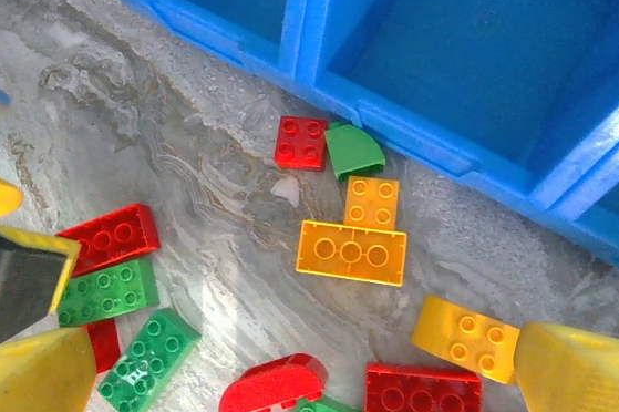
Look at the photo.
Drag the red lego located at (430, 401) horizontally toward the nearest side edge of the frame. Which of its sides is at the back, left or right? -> left
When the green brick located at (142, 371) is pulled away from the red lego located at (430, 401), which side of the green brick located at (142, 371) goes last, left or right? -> right
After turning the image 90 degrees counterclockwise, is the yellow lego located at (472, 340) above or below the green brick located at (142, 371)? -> above
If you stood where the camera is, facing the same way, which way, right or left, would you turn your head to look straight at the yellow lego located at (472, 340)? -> right
